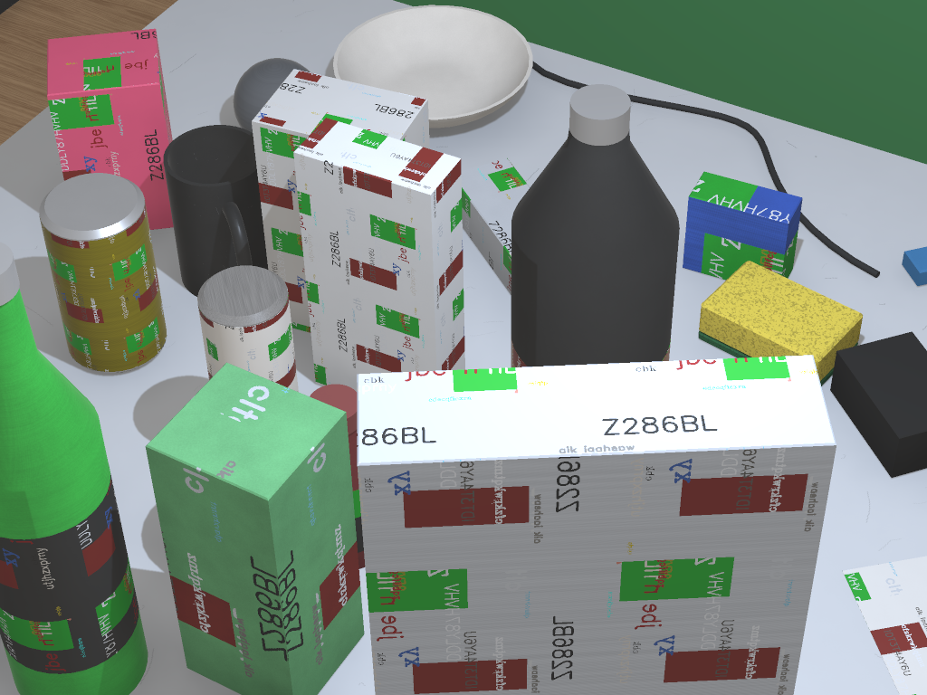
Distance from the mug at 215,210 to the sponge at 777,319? 0.37 m
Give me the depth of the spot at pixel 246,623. 1.00 m
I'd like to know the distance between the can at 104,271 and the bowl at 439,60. 0.42 m
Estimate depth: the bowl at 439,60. 1.50 m
